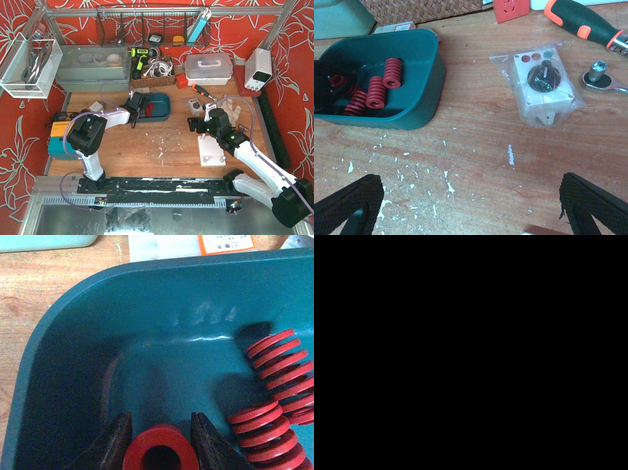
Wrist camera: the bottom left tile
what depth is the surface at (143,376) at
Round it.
0.13 meters

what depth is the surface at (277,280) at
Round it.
0.09 meters

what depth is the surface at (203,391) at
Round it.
0.13 meters

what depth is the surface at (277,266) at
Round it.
0.09 meters

